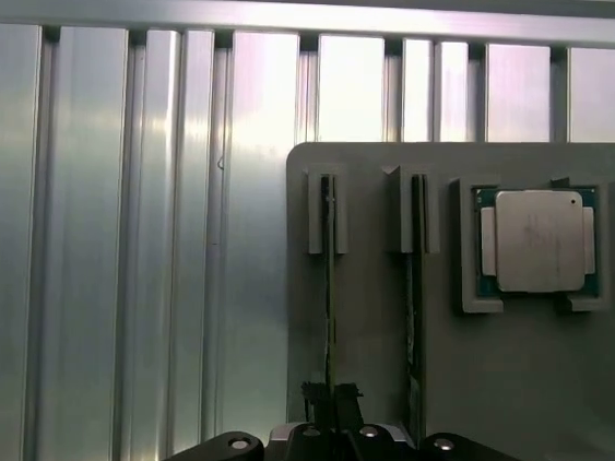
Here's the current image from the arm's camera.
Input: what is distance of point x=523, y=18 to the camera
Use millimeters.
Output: Approximately 206 mm
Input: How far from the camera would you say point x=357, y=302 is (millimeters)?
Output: Approximately 188 mm
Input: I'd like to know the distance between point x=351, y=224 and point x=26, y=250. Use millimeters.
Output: Approximately 147 mm
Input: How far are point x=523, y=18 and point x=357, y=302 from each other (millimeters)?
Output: Approximately 158 mm
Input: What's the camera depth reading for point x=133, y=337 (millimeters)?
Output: Approximately 194 mm
